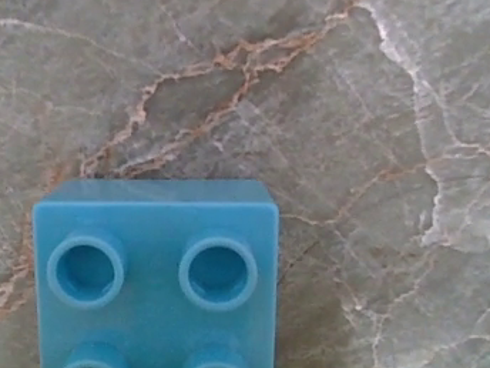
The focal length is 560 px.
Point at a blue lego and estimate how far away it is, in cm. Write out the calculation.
Pixel: (157, 268)
Edge pixels: (40, 363), (272, 363)
Apparent size = 272 - 40 = 232 px
Real size ≈ 3.1 cm
Distance from the camera = focal length * real size / apparent size = 560 * 3.1 / 232 = 7.5 cm
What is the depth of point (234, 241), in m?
0.068
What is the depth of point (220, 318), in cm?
7.3
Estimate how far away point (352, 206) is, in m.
0.090
